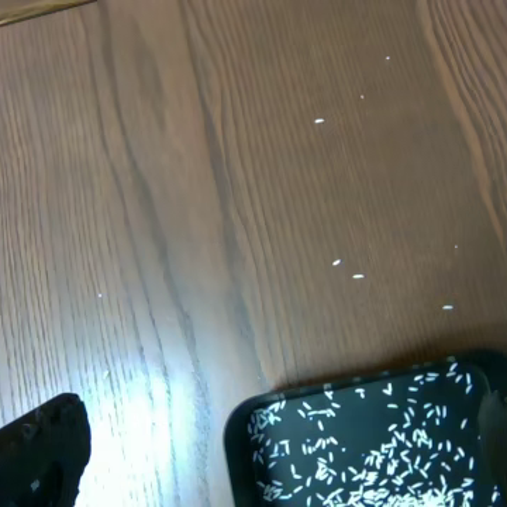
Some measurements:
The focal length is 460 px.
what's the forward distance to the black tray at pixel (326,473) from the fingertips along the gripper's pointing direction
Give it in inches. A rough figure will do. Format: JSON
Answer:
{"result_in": 5}
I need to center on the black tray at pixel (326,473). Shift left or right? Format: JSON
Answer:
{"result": "right"}
